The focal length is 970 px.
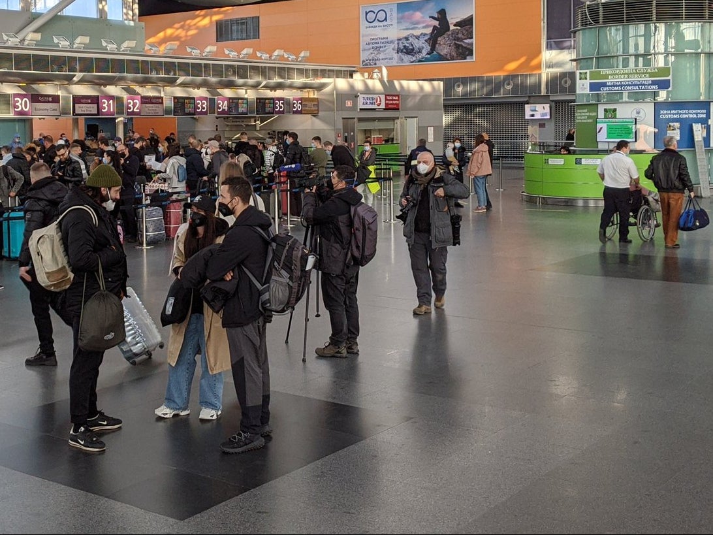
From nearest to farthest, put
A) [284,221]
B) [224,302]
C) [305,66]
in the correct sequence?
[224,302] → [284,221] → [305,66]

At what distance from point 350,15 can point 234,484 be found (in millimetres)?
44915

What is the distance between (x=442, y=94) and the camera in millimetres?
43061

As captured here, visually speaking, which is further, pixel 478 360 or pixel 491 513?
pixel 478 360

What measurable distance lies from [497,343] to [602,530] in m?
4.35

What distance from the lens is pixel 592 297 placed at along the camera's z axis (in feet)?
37.7

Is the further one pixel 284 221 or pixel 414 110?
pixel 414 110

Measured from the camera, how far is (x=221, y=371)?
6.87m

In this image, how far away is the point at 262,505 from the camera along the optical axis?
17.5ft

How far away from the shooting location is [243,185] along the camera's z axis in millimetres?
6383

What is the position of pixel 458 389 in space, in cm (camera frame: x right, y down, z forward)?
(81, 97, 772)

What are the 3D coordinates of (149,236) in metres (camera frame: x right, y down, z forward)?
(-3.67, -0.56, 17.20)

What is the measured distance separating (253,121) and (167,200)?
2200 centimetres

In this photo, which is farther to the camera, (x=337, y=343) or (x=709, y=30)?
(x=709, y=30)

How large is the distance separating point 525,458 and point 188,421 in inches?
95.2

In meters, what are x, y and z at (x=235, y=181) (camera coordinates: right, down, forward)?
(-0.79, -0.57, 6.36)

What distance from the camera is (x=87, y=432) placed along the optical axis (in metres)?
6.35

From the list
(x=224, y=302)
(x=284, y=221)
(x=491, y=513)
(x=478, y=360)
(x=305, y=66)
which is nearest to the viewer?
(x=491, y=513)

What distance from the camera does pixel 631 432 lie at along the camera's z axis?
658 cm

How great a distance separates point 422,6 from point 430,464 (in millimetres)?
42272

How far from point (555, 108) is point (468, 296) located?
3413cm

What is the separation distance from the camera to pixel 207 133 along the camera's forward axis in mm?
39127

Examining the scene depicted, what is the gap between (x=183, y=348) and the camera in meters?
7.00
